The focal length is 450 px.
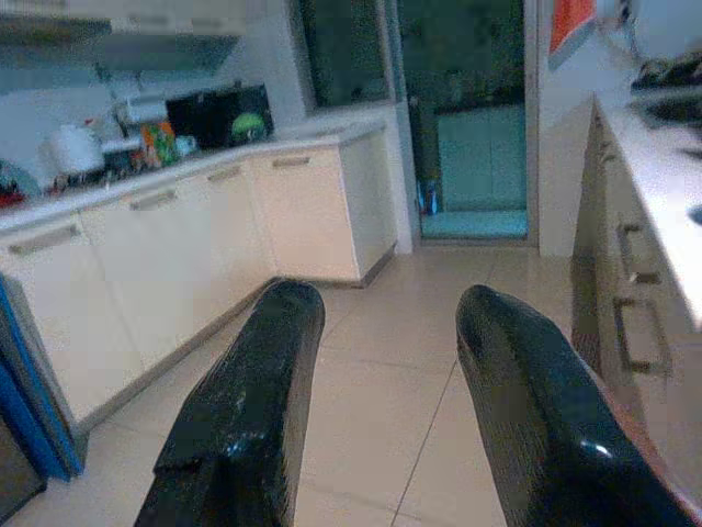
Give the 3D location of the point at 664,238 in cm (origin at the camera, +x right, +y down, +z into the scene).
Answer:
(30.1, -2.5, 43.1)

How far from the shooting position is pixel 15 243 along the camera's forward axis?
1143 mm

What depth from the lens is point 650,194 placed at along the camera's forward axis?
547mm

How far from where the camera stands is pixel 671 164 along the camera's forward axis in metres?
0.653

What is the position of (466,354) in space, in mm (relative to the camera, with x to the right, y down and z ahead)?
(25, 19, 97)

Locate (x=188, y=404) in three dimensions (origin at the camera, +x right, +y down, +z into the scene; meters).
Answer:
(-0.023, 0.020, 0.063)

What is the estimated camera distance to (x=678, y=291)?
14.18 inches

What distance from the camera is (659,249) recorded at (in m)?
0.431

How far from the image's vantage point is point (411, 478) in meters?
1.036

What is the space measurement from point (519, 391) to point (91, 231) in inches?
58.17

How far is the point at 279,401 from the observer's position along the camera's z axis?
6.1 centimetres

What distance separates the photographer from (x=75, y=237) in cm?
126.8

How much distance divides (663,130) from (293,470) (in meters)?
1.014

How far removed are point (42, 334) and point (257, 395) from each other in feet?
4.666

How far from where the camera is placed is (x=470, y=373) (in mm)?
95
